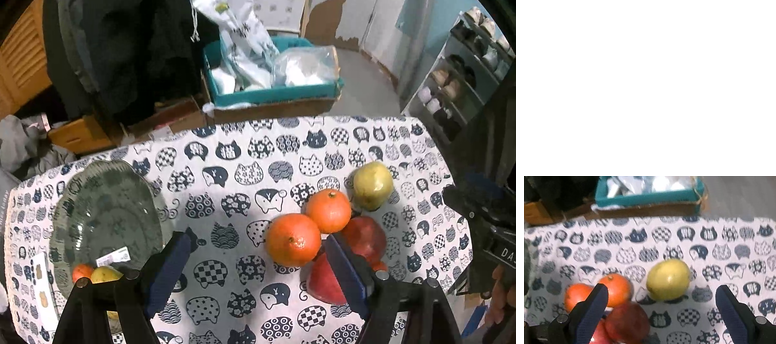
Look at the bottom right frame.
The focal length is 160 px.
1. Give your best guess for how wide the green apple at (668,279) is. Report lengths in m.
roughly 0.078 meters
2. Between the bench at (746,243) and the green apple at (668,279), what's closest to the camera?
the green apple
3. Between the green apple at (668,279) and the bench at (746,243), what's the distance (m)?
roughly 0.210 meters
